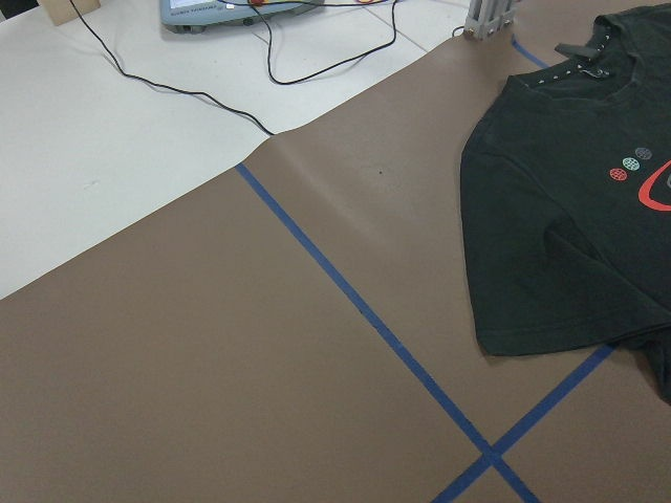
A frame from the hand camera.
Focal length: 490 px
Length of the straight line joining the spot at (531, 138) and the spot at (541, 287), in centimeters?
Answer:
19
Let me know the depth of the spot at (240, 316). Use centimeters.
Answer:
47
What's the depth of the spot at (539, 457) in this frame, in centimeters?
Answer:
39
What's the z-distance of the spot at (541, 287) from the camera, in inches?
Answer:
18
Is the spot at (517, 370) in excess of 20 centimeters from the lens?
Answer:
yes
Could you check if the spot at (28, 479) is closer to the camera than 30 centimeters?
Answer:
no
